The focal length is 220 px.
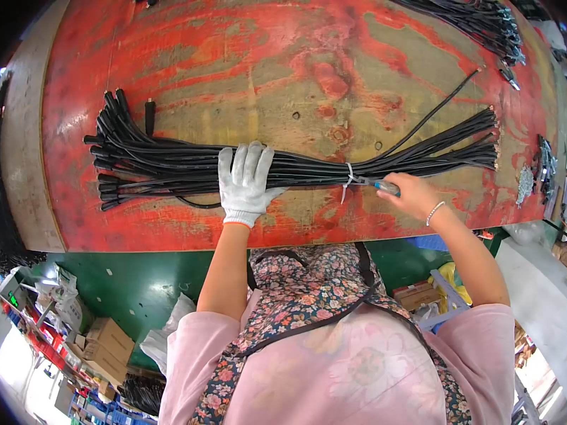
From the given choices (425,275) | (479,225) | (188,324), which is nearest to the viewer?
(188,324)

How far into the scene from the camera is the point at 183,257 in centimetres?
142.6

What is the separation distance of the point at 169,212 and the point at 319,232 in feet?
1.184

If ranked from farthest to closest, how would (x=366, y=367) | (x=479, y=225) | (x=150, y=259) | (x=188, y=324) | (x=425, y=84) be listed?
(x=150, y=259)
(x=479, y=225)
(x=425, y=84)
(x=188, y=324)
(x=366, y=367)

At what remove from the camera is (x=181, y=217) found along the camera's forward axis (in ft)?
1.552

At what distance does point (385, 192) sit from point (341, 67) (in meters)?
0.278

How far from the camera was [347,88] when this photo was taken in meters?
0.389

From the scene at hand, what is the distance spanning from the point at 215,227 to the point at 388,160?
1.376ft

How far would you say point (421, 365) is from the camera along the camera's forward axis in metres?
0.133

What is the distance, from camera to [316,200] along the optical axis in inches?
18.91

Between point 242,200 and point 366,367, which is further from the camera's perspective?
point 242,200

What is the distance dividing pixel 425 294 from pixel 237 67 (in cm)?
189.6

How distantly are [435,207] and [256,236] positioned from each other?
0.382 meters

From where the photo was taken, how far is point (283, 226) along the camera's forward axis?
1.633 ft

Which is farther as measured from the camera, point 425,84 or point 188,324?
point 425,84

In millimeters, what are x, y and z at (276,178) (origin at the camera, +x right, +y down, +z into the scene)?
(-15, -67, 422)

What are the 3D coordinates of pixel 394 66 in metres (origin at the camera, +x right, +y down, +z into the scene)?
(0.246, -0.343, 0.367)

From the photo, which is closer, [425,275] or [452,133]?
[452,133]

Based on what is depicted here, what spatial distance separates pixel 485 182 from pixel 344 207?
0.533m

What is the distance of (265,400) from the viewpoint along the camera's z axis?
12.7 centimetres

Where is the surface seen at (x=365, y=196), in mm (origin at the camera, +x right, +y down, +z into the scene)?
(192, -40, 483)

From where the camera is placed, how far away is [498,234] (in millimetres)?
1451

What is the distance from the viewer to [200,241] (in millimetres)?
499
